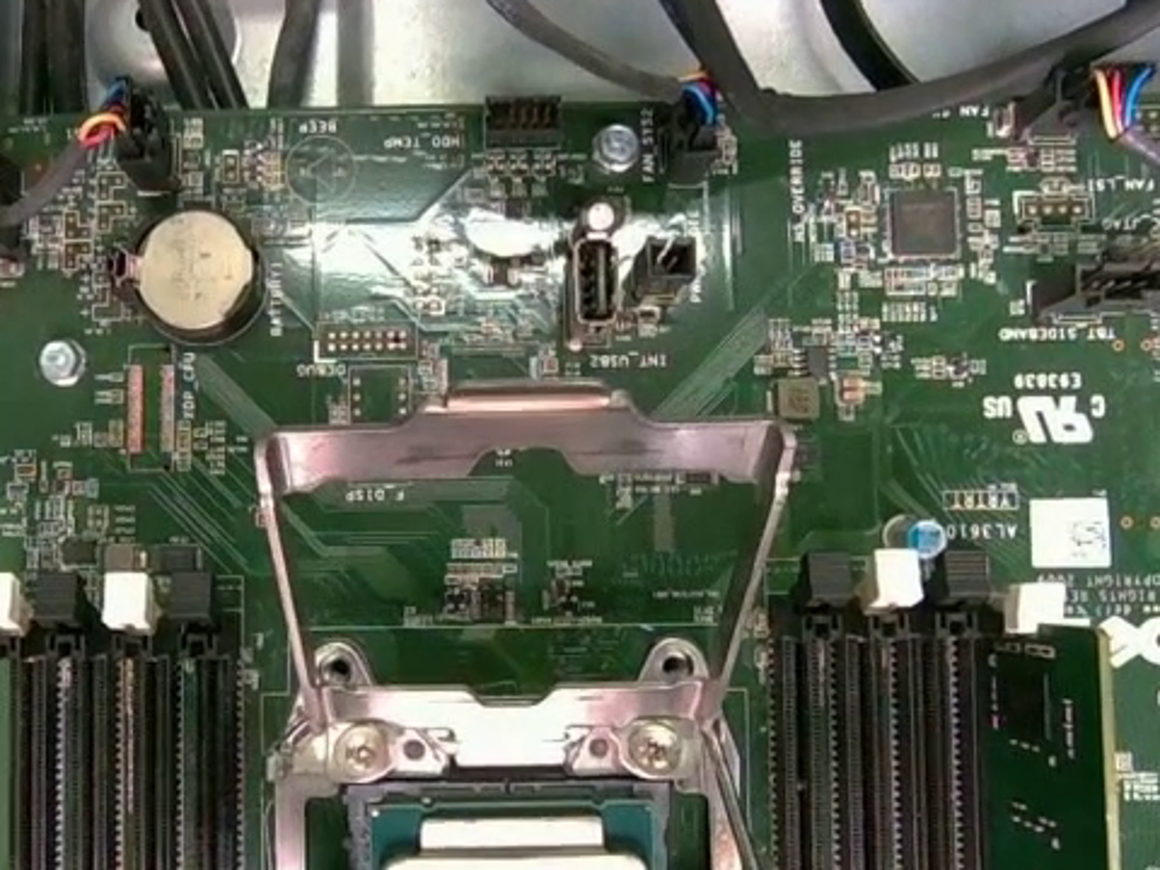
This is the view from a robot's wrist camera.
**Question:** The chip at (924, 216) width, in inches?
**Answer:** That'd be about 0.4 inches.

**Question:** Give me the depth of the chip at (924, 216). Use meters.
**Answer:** The chip at (924, 216) sits about 0.161 meters away.

